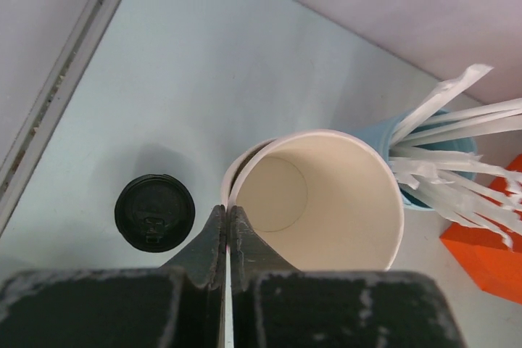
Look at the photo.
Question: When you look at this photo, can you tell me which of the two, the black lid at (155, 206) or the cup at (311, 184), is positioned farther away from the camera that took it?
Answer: black lid

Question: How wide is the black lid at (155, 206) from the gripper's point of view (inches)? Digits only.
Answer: 3.7

